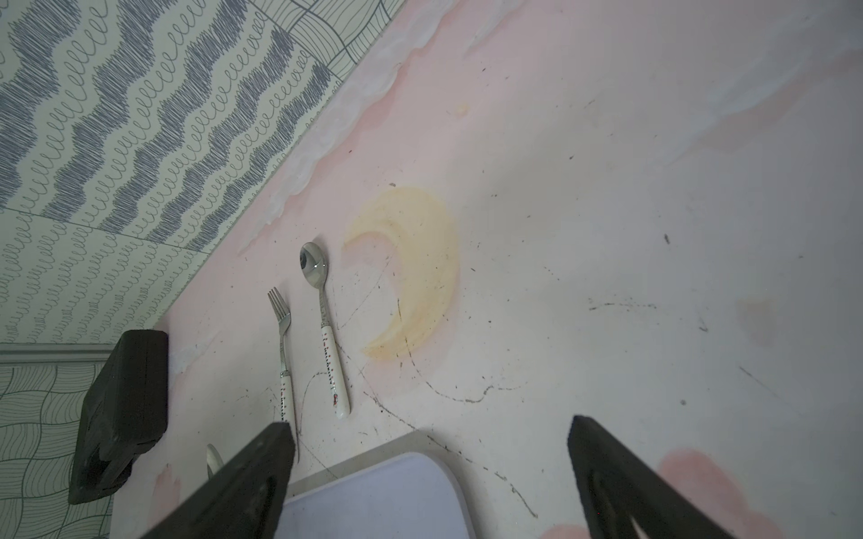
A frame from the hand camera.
1. In gripper-forward terms, how far away is the white-handled fork @ x=280, y=307 from the tips? A rough figure will do. Don't use digits.
twenty-five centimetres
2. How far should the end effector advance along its axis to be level with the spoon @ x=313, y=261? A rough figure will do. Don't use digits.
twenty-three centimetres
3. Relative to where the hand is now, is the spoon @ x=313, y=261 left or right?
left
4. how much to nudge the hand left or right for the white-handled fork @ x=280, y=307
A rough figure will do. Don't use digits.
left: eighteen centimetres
